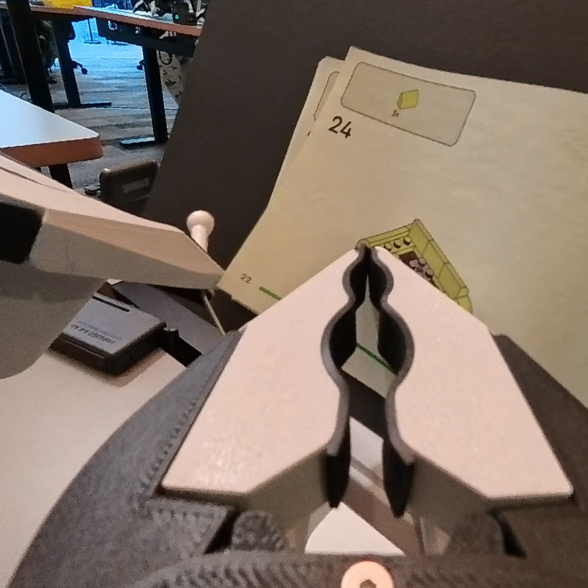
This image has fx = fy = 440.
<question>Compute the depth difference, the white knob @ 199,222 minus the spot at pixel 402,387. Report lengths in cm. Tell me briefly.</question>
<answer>About 11.1 cm.</answer>
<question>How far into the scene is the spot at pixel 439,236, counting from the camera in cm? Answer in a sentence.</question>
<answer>I'd estimate 13.0 cm.</answer>
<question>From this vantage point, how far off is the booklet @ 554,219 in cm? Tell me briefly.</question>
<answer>10.9 cm.</answer>
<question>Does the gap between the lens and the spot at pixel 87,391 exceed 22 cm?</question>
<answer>yes</answer>
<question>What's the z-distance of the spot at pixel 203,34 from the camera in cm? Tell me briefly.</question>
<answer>Roughly 20.7 cm.</answer>
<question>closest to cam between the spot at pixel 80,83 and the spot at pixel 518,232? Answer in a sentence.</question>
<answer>It's the spot at pixel 518,232.</answer>
